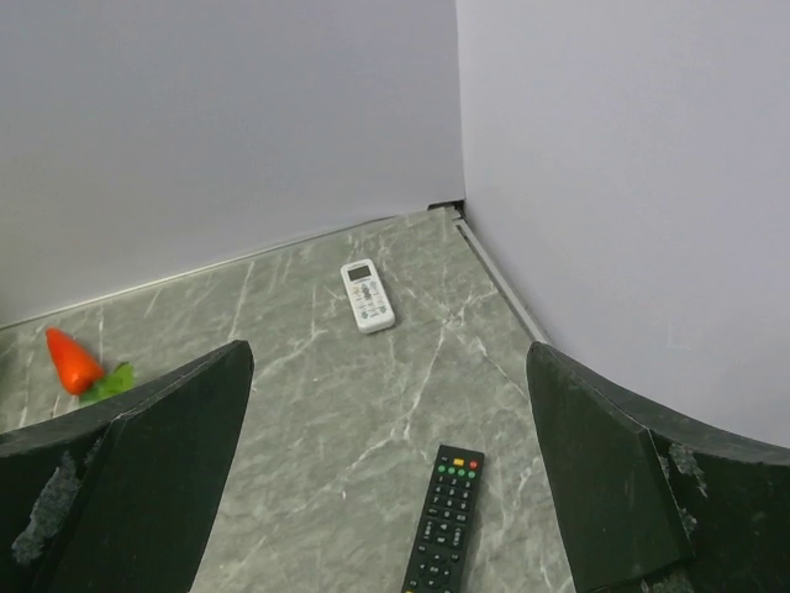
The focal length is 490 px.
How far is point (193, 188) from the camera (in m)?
0.71
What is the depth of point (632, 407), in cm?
9.2
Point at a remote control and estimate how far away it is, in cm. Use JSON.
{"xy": [440, 546], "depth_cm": 42.5}
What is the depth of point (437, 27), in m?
0.64
